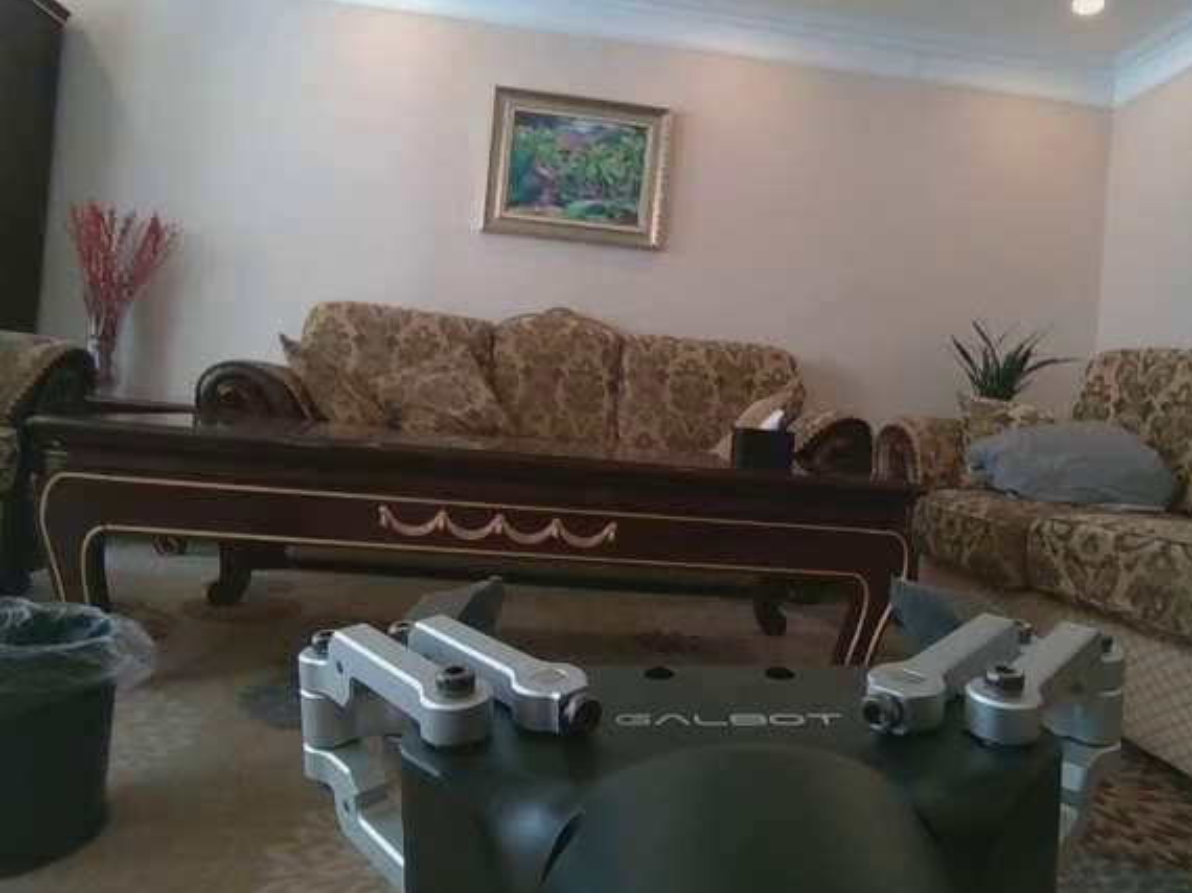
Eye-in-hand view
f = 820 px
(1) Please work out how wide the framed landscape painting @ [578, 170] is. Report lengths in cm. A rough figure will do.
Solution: 76 centimeters
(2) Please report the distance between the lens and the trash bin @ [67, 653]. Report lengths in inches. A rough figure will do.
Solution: 38 inches
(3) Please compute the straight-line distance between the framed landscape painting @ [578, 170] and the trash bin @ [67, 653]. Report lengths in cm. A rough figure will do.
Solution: 295 centimeters
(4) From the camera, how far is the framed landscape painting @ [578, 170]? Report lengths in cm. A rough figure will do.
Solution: 357 centimeters
